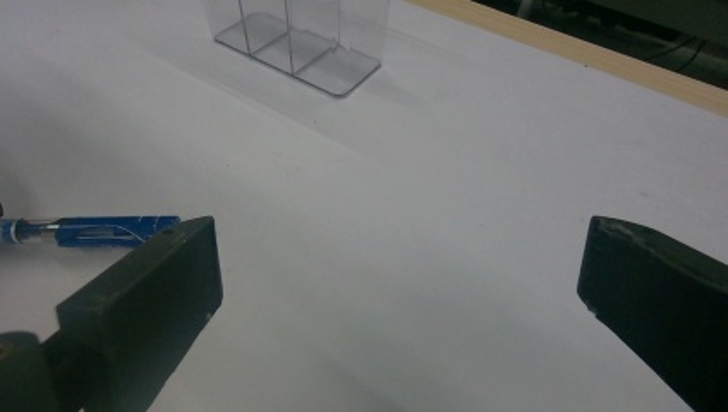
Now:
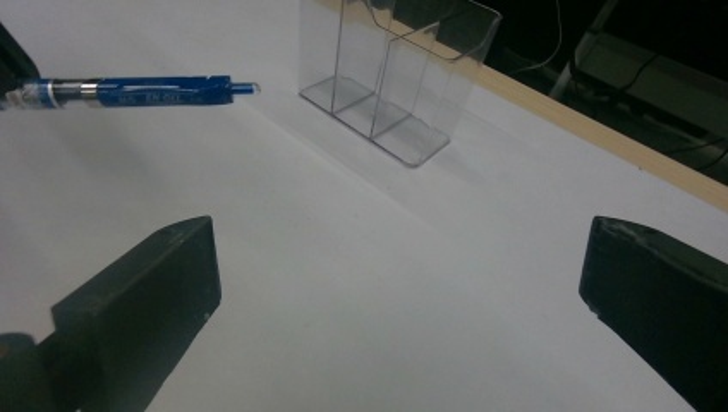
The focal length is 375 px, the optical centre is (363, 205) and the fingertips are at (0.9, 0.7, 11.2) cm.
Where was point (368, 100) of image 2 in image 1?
[287, 35]
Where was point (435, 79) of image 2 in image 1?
out of view
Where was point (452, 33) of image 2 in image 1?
out of view
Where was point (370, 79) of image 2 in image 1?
[280, 9]
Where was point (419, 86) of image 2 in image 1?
[339, 11]
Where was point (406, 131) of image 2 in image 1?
[331, 62]
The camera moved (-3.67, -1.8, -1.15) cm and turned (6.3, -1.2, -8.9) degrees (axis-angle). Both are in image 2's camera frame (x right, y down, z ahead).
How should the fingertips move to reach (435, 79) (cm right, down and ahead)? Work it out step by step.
In image 1: out of view, so can't triangulate
Depth ≈ 22.5 cm
Right of the camera = (x − centre x) × depth ÷ focal length = (435 − 363) × 22.5 ÷ 375 = 4.3 cm
Down from the camera = (y − centre y) × depth ÷ focal length = (79 − 205) × 22.5 ÷ 375 = -7.6 cm
From the fingertips = (right, down, depth) − fingertips = (4.3, -7.6, 22.5) − (0.9, 0.7, 11.2) = (3.4, -8.3, 11.3) cm
Would closing now pinch that exact spot? no
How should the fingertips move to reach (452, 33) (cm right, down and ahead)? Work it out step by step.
In image 1: out of view, so can't triangulate
Depth ≈ 25.8 cm
Right of the camera = (x − centre x) × depth ÷ focal length = (452 − 363) × 25.8 ÷ 375 = 6.1 cm
Down from the camera = (y − centre y) × depth ÷ focal length = (33 − 205) × 25.8 ÷ 375 = -11.8 cm
From the fingertips = (right, down, depth) − fingertips = (6.1, -11.8, 25.8) − (0.9, 0.7, 11.2) = (5.2, -12.5, 14.6) cm
Would closing now pinch that exact spot? no
